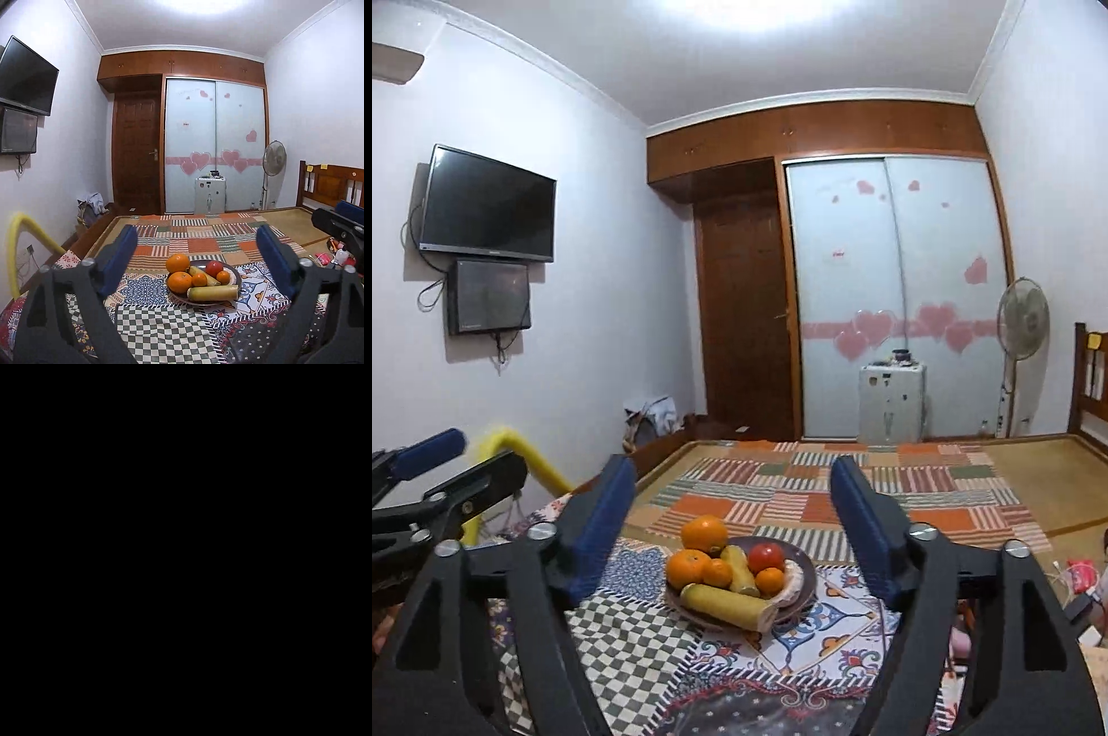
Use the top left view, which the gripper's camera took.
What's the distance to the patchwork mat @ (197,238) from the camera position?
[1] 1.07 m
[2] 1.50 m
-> [1]
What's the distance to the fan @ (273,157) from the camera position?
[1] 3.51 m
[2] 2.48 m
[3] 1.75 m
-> [3]
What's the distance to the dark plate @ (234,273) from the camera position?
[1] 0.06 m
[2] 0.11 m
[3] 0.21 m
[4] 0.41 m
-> [4]
